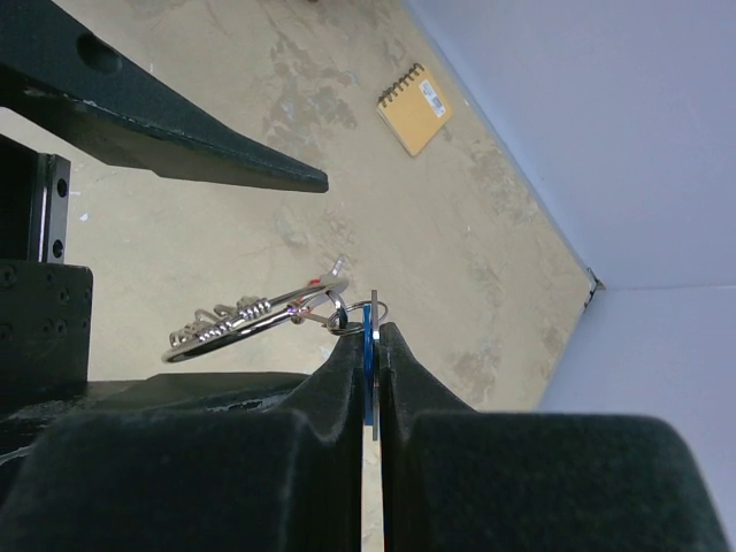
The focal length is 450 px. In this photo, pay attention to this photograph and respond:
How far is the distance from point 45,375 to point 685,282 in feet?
2.81

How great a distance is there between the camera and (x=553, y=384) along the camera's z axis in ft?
2.45

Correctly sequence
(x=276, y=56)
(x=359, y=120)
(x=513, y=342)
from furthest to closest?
(x=513, y=342), (x=359, y=120), (x=276, y=56)

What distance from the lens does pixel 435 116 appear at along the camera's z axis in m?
0.61

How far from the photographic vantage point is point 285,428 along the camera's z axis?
3.4cm

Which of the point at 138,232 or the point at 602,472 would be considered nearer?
the point at 602,472

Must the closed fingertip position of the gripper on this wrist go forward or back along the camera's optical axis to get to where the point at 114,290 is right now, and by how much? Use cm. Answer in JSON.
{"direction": "forward", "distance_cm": 25.5}

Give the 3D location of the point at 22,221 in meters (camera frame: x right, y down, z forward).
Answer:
(-0.111, -0.019, 0.140)

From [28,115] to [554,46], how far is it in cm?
61.7

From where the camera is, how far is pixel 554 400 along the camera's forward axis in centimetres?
73.8

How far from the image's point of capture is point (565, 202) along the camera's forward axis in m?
0.75

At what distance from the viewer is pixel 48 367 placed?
0.13 meters

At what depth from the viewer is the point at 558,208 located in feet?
2.49

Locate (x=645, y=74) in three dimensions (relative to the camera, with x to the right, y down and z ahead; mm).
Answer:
(324, -249, 535)

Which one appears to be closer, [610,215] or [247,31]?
[247,31]

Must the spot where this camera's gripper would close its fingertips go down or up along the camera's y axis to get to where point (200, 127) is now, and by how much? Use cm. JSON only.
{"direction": "up", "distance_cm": 5.8}

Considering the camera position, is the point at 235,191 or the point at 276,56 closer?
the point at 235,191

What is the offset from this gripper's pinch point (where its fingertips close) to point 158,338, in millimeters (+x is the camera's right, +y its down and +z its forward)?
(-204, 38, 274)

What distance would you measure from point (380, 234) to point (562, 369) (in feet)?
1.38

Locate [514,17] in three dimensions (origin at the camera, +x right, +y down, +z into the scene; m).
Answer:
(0.178, -0.338, 0.571)

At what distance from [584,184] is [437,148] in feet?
0.84

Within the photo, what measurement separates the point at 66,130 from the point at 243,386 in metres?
0.08

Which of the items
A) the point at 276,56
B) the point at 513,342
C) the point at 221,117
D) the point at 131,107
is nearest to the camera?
the point at 131,107

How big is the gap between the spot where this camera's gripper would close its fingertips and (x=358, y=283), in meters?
0.40

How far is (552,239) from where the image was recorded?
76.0 centimetres

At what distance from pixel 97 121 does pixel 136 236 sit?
1.147 feet

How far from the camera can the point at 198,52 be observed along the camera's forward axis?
0.45 m
